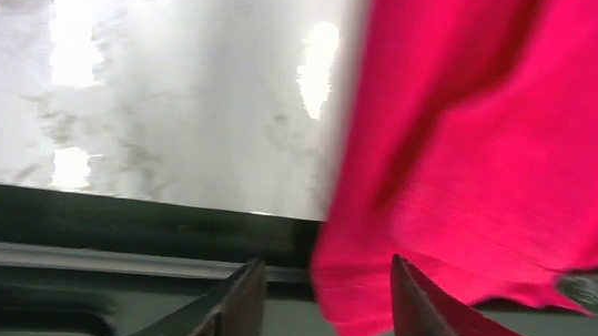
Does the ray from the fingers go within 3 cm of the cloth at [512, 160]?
No.
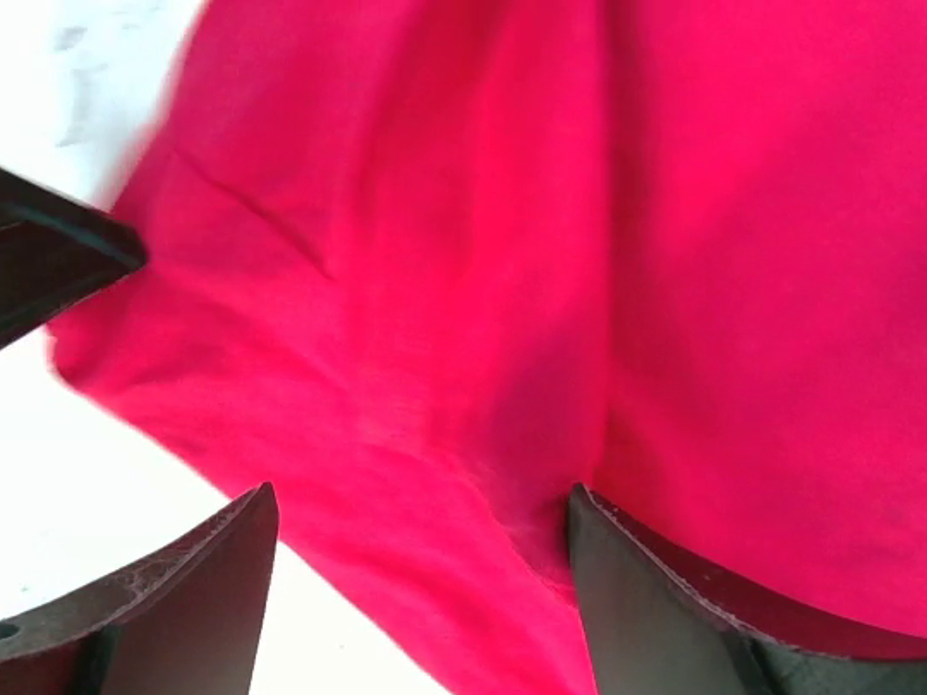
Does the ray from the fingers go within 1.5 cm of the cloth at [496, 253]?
No.
